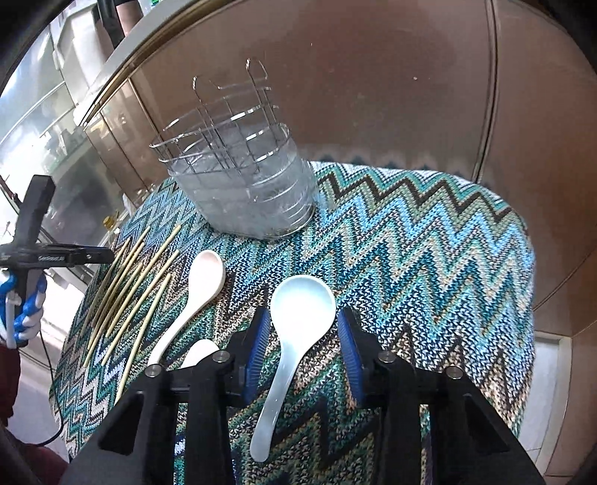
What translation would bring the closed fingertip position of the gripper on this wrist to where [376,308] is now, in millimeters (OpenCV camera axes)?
(58, 7, 47)

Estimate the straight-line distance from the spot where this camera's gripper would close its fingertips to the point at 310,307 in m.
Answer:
0.047

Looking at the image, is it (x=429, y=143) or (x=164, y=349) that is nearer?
(x=164, y=349)

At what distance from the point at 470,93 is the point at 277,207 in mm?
248

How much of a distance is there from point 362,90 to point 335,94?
0.034 metres

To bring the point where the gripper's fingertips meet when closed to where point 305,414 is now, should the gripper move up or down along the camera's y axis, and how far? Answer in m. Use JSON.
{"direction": "down", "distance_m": 0.082}

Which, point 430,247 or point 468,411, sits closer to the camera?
point 468,411

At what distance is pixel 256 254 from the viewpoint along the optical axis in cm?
24.1

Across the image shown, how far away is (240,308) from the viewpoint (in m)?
0.208

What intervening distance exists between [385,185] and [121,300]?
396mm

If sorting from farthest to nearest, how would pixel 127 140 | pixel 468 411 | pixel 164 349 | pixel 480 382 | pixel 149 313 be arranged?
pixel 127 140
pixel 149 313
pixel 164 349
pixel 480 382
pixel 468 411

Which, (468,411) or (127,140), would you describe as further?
(127,140)

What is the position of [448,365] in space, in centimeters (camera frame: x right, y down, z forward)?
(10.8, 8.3, 13.2)

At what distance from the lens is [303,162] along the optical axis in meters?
0.204

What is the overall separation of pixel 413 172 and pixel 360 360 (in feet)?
0.836

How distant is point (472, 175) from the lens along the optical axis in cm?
23.0

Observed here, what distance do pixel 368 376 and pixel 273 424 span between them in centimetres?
11.1

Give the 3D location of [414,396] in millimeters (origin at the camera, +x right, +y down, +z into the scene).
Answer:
(35, 45, 56)

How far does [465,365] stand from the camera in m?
0.126

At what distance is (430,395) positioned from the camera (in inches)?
2.47

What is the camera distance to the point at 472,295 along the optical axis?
0.500ft

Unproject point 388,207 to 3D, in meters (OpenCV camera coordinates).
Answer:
(0.091, -0.050, 0.231)

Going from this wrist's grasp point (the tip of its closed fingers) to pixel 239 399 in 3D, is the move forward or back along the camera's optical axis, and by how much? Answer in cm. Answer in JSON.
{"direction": "back", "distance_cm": 6.5}

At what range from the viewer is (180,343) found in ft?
0.643

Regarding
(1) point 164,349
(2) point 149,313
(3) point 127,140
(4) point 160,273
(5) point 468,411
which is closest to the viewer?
(5) point 468,411

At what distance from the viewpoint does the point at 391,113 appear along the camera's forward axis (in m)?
0.220

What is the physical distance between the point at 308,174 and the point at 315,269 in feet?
0.301
